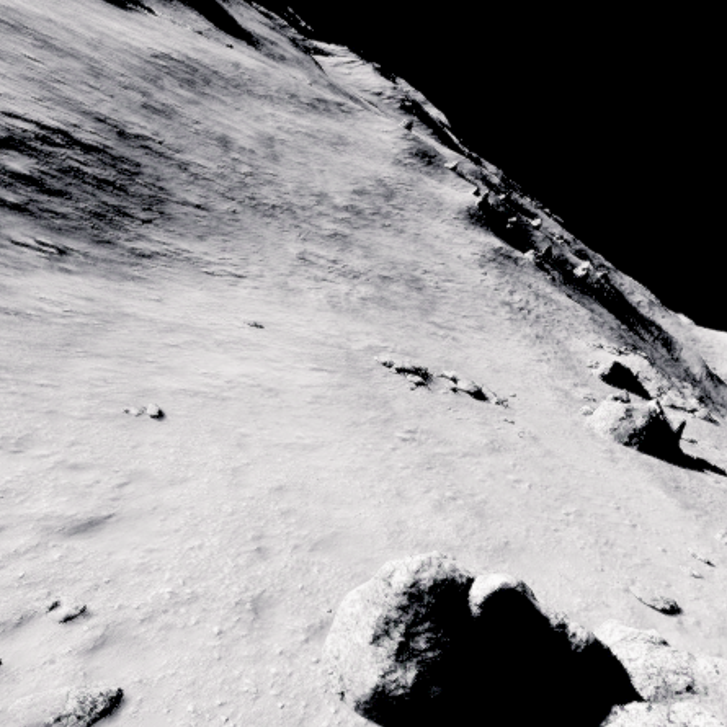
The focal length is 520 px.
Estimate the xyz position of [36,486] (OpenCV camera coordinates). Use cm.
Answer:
(-591, 227, 966)

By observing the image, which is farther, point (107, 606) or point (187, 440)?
point (187, 440)

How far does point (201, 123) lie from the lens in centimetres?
6268

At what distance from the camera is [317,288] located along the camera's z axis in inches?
1469

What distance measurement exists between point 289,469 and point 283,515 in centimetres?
211

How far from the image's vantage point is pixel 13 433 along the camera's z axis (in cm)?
1090

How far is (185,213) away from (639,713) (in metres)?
36.6

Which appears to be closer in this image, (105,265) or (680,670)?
(680,670)

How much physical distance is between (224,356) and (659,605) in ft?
51.0

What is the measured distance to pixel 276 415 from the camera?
1599cm

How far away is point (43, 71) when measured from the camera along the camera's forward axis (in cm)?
4342

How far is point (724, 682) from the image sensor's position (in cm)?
640

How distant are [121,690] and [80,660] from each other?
735 millimetres

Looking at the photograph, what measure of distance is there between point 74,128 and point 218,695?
3889 centimetres

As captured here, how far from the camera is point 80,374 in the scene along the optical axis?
1429 cm

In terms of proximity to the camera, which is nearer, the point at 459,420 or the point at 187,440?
the point at 187,440

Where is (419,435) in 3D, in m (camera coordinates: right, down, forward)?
(1.98, 2.58, 18.08)

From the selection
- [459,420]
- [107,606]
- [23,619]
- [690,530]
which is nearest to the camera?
[23,619]

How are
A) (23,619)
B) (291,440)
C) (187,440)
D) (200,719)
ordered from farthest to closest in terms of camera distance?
(291,440) → (187,440) → (23,619) → (200,719)

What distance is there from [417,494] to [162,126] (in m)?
49.4

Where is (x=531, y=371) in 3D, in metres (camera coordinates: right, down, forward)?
(13.04, 0.76, 39.77)

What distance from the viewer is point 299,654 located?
7571mm

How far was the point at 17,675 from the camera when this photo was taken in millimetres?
6214
